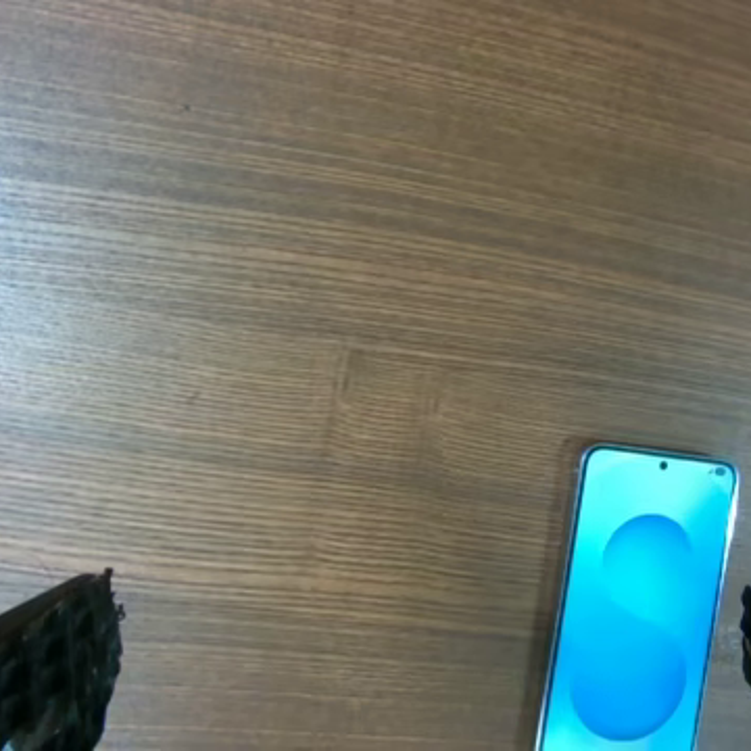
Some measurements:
the phone near [656, 499] lateral position vs fingertips: Right by 9 centimeters
